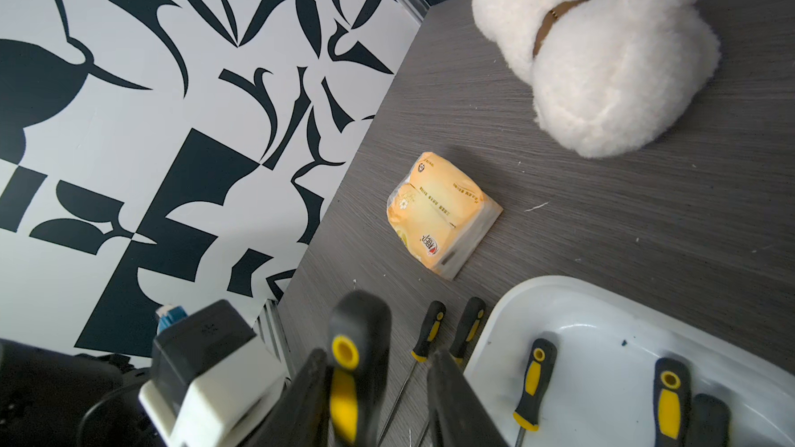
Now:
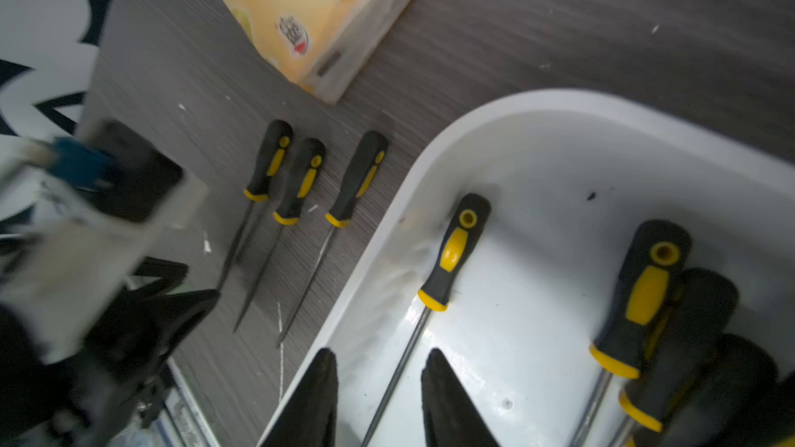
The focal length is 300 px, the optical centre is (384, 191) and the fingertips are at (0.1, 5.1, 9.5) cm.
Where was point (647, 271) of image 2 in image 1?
[663, 393]
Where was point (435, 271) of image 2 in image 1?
[523, 396]
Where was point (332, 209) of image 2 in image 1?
[449, 350]
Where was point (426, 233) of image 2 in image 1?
[513, 366]
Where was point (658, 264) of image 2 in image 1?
[669, 387]
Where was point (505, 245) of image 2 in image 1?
[573, 380]
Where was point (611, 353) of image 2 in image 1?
out of view
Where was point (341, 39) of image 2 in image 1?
[454, 246]
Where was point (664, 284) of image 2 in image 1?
[678, 404]
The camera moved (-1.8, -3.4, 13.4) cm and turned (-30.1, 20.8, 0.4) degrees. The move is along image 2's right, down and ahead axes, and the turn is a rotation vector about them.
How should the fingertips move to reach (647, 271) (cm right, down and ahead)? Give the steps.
In image 1: (663, 393)
Lens distortion: small
With the camera's turn undone = (663, 393) rotated by (30.1, -20.8, -0.4) degrees = (482, 192)
Shift in x = 482 - 647 = -165 px
Pixels from centre = 482 - 384 = 98 px
Depth = (focal length * move right - pixels from centre * move ahead) / shift = (300 * (-1.8) - 98 * 13.4) / (-165) = (-540 - 1313.2) / (-165) = -1853.2 / (-165) = 11.2 cm
Right of the camera ~ 9.9 cm
Down from the camera ~ 2.8 cm
From the fingertips = (right, down, depth) - fingertips = (9.9, 2.8, 11.2) - (0.1, 5.1, 9.5) = (9.8, -2.3, 1.7) cm
Would closing now pinch that exact spot? no
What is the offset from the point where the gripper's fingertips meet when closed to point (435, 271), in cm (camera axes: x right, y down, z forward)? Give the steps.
In image 1: (523, 396)
Lens distortion: small, but non-square pixels can throw off triangulation
Depth ~ 15.6 cm
Right of the camera ~ 2.6 cm
Down from the camera ~ 3.9 cm
From the fingertips = (right, down, depth) - fingertips = (2.6, 3.9, 15.6) - (0.1, 5.1, 9.5) = (2.5, -1.2, 6.1) cm
Would closing now pinch that exact spot? no
